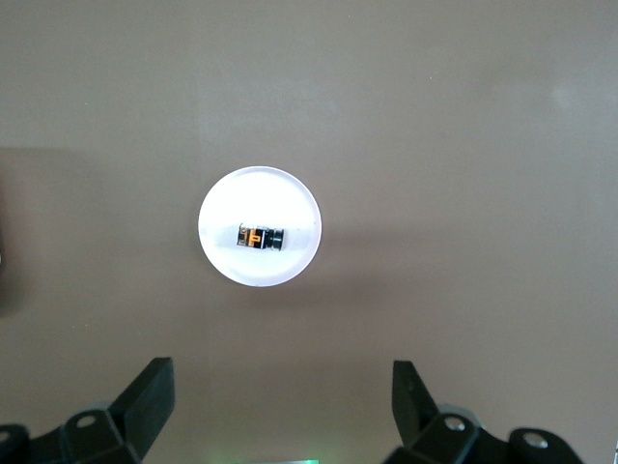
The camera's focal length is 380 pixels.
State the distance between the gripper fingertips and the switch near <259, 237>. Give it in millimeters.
395
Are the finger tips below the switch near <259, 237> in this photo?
yes
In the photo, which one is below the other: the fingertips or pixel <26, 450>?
pixel <26, 450>
